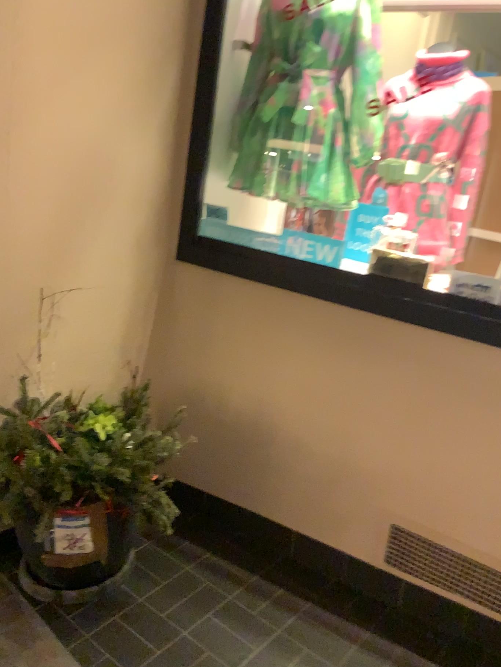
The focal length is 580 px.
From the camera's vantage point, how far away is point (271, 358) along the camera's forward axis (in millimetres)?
2039

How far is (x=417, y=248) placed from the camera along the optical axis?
7.03 feet

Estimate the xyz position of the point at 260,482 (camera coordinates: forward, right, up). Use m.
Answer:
(2.16, 0.04, -0.55)

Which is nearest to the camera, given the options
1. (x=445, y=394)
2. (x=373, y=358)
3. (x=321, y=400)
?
(x=445, y=394)

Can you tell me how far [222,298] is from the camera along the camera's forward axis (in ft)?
6.96

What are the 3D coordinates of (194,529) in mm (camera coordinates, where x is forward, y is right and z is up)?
(2187, -209, -734)

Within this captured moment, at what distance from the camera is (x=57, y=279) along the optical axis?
1.87 metres

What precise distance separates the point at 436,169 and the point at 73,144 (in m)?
1.28

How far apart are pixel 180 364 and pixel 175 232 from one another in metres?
0.51

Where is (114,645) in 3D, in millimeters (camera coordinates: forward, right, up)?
(1672, -387, -889)

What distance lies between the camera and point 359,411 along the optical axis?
188 cm

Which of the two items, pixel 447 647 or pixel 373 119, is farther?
pixel 373 119

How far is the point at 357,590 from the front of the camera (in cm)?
192

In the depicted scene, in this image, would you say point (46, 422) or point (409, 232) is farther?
point (409, 232)

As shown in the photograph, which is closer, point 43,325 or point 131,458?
point 131,458

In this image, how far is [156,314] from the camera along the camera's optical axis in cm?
225

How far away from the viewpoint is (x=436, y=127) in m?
2.10

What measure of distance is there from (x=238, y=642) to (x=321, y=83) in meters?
1.76

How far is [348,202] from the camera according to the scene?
2.06m

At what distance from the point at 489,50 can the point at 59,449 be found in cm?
357

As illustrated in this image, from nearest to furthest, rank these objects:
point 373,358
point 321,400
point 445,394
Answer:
point 445,394, point 373,358, point 321,400

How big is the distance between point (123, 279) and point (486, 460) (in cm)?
132

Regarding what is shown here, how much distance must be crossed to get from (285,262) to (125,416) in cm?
73
